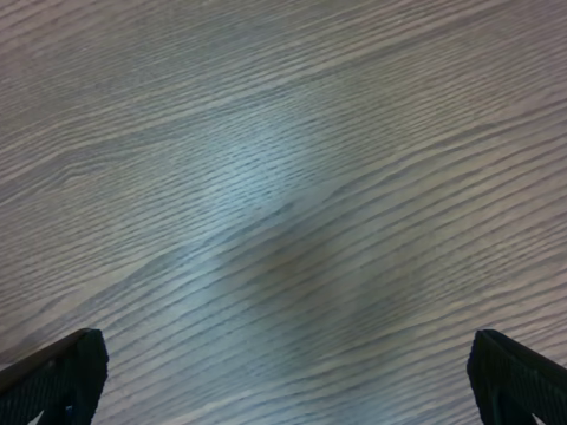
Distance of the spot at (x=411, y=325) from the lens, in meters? I'd say 0.296 m.
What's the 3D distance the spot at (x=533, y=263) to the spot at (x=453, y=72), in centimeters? I get 16.2 cm.
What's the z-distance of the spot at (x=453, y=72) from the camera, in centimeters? It's 29.9 cm away.
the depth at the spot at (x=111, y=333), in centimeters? Looks like 29.1 cm.
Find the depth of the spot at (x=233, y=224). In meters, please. Maybe 0.294 m.
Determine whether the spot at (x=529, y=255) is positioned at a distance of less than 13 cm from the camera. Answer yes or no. no
